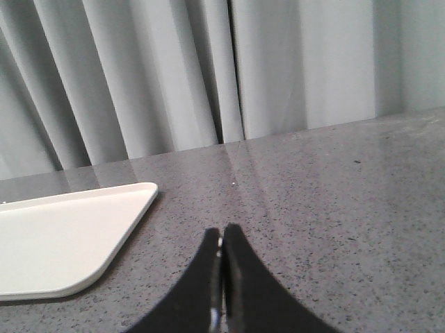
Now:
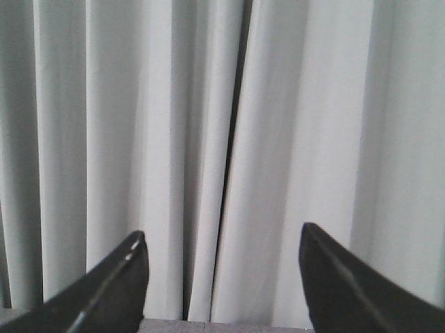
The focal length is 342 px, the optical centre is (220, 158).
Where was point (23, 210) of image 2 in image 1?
[43, 75]
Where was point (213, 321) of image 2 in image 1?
[247, 139]
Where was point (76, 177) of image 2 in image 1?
[81, 29]
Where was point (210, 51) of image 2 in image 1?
out of view
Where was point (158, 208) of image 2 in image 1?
[166, 33]
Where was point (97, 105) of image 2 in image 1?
out of view
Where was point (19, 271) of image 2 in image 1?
[59, 134]
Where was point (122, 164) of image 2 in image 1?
[120, 0]
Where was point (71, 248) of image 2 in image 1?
[99, 105]
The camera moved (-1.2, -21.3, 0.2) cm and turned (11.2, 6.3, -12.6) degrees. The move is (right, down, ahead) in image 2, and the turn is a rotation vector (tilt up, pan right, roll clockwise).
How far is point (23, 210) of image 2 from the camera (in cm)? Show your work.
In image 1: (43, 75)
Lens distortion: small
Corrected for the turn = (43, 75) rotated by (-11.2, -6.3, 12.6) degrees = (17, 99)
Parallax in y = 99 − 210 = -111 px
Pixels from centre = 99 − 158 = -59 px
Depth = (focal length × move down − pixels from centre × move ahead) ÷ parallax = (342 × (-21.3) − (-59) × 0.2) ÷ (-111) = (-7284.6 − (-11.8)) ÷ (-111) = -7272.8 ÷ (-111) = 65.5 cm
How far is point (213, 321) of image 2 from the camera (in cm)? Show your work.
In image 1: (247, 139)
Lens distortion: small
Corrected for the turn = (247, 139) rotated by (-11.2, -6.3, 12.6) degrees = (206, 208)
Parallax in y = 208 − 321 = -113 px
Pixels from centre = 208 − 158 = 50 px
Depth = (focal length × move down − pixels from centre × move ahead) ÷ parallax = (342 × (-21.3) − 50 × 0.2) ÷ (-113) = (-7284.6 − 10) ÷ (-113) = -7294.6 ÷ (-113) = 64.6 cm
